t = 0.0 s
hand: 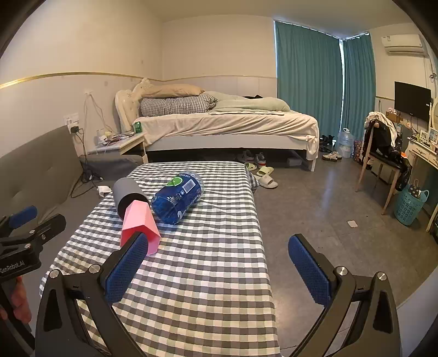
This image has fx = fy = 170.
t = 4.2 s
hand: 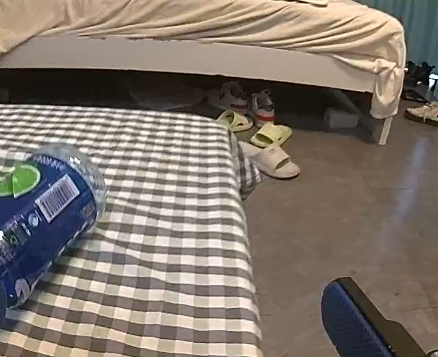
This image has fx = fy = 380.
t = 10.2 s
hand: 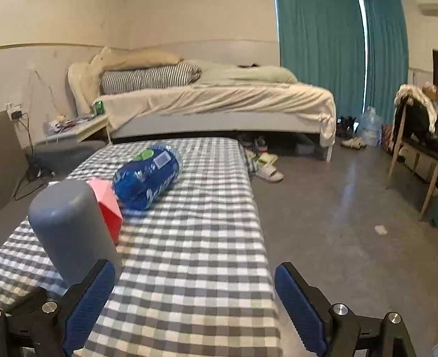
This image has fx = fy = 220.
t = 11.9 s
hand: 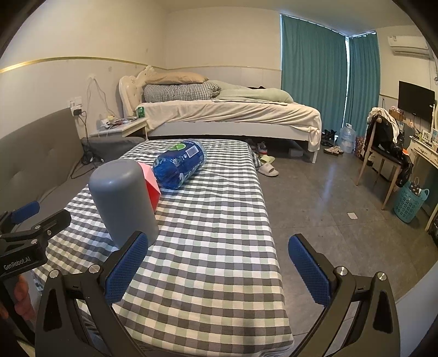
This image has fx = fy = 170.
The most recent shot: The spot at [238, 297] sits 14 centimeters from the camera.
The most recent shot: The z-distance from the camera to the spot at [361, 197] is 111 centimeters.
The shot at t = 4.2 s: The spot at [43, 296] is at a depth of 22 centimeters.
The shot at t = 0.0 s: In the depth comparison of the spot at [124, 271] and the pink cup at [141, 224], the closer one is the spot at [124, 271].
